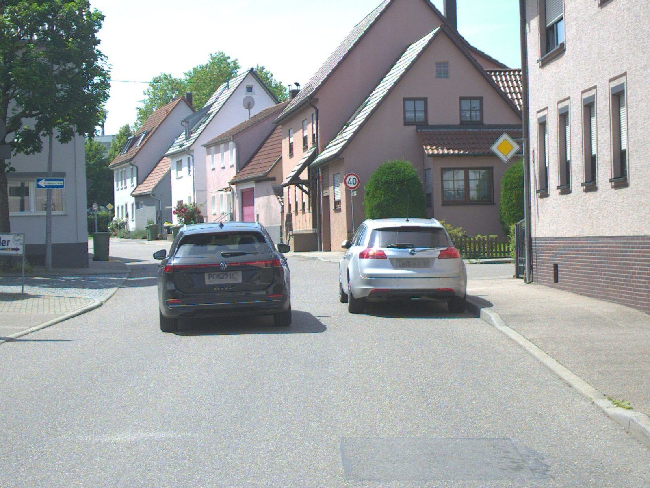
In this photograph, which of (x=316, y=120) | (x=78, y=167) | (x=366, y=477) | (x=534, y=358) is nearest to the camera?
(x=366, y=477)

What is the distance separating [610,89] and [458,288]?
12.6 ft

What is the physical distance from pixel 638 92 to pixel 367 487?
13.1m

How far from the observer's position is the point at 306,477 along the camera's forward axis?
805 cm

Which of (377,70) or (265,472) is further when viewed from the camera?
(377,70)

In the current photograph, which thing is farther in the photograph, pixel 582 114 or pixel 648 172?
pixel 582 114

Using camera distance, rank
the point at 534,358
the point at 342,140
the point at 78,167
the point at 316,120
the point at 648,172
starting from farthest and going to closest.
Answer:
the point at 316,120 → the point at 342,140 → the point at 78,167 → the point at 648,172 → the point at 534,358

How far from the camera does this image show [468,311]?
841 inches

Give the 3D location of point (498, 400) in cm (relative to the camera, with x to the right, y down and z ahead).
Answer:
(141, 126, 1134)

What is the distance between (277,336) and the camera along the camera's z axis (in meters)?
17.1

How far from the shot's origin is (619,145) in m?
20.8

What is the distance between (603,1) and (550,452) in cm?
1406

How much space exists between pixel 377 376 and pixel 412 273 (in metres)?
7.82

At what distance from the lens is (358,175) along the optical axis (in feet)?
164

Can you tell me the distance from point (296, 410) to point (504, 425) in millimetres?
1699

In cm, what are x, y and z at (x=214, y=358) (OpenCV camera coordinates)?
(-118, 121, 1478)

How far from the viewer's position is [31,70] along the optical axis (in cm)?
3508

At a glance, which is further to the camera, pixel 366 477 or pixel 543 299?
pixel 543 299

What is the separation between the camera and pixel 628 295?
2055 cm

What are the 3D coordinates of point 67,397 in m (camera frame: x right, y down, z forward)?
(-2.27, 1.34, 12.23)

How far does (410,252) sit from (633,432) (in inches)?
438

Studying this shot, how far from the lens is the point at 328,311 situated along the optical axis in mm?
21268

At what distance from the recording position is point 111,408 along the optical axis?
11243 mm
